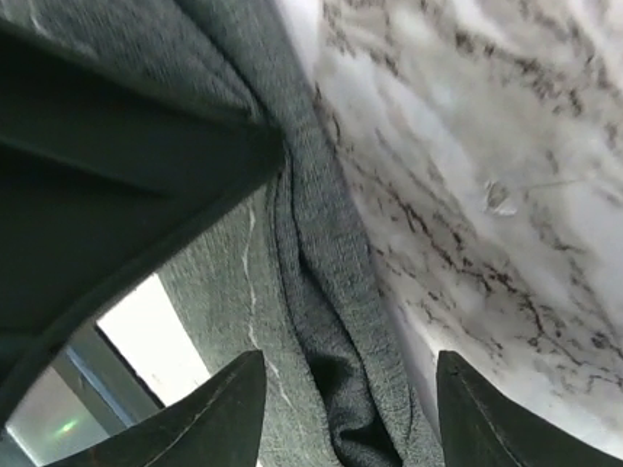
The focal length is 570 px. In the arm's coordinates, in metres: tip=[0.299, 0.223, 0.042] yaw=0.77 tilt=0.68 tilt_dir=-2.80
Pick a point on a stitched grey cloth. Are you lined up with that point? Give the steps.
Stitched grey cloth: at (176, 12)
Where the gripper would land if lowered straight down: (407, 311)
Error right in the image ≈ -0.057 m
Error up in the image ≈ 0.078 m
Image right, in the arm's axes = (cos(yaw), sin(yaw)) = (cos(0.77), sin(0.77)) = (0.718, 0.696)
Image up, in the arm's axes = (-sin(yaw), cos(yaw)) = (-0.696, 0.718)
Move = error right × image right + error up × image up = -0.057 × (0.718, 0.696) + 0.078 × (-0.696, 0.718) = (-0.095, 0.016) m
Target = tip + move = (0.299, 0.223) + (-0.095, 0.016) = (0.204, 0.239) m
Distance to move = √((-0.095)² + 0.016²) = 0.096 m
Lined up (within 0.02 m)? 0.096 ≥ 0.02, so no
